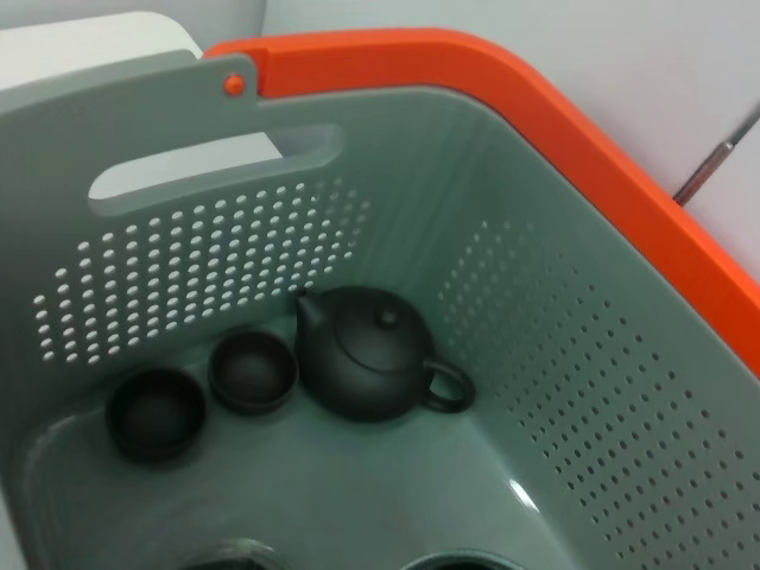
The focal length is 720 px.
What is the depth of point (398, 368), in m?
0.39
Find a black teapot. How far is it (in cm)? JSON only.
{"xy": [365, 350], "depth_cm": 38.3}
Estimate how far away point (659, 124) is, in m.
0.31
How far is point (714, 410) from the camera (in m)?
0.30
